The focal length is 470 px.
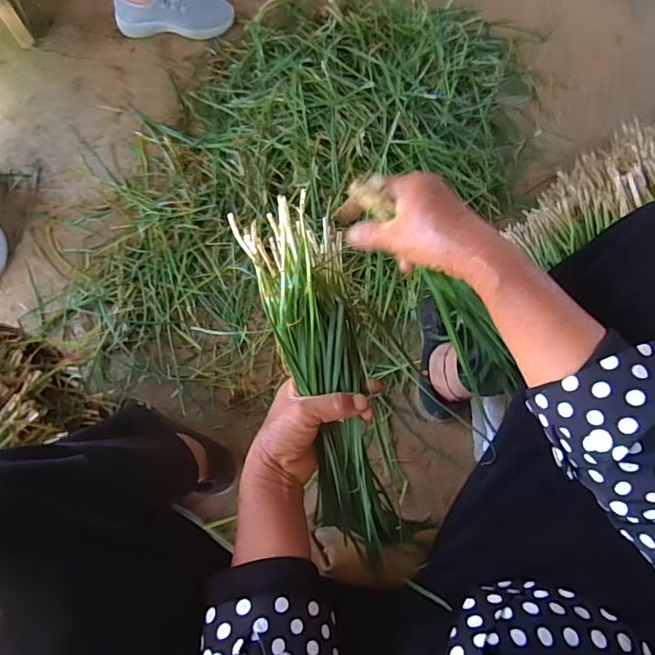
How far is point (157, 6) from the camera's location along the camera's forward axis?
2.860 ft

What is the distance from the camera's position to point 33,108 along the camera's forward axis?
0.919 meters

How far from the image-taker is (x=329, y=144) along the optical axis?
0.768m

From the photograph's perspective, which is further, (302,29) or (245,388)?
(302,29)

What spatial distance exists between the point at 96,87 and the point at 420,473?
3.101ft

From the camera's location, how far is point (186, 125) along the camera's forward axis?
88.7cm

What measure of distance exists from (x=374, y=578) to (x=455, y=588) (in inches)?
3.01

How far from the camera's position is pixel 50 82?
925 mm

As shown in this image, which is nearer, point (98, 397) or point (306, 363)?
point (306, 363)

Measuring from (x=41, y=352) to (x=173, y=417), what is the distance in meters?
0.224

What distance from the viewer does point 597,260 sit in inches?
16.24

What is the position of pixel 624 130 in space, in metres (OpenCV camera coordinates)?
(0.530, -0.350, 0.835)

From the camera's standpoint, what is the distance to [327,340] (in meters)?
0.424

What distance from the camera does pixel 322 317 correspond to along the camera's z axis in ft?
1.386

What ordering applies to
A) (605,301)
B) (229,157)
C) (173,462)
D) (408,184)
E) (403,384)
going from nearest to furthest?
(408,184) → (605,301) → (173,462) → (403,384) → (229,157)

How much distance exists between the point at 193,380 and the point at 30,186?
1.616ft

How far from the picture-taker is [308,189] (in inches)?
31.06

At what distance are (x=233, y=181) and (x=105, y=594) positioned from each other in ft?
2.239

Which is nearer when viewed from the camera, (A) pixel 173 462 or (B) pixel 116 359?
(A) pixel 173 462

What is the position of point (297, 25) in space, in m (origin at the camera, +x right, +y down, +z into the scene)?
(-0.057, -0.572, 0.888)

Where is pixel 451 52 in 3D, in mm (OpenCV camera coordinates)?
(220, -491, 835)

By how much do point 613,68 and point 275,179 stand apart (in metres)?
0.705

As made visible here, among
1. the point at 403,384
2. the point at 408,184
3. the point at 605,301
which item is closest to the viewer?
the point at 408,184
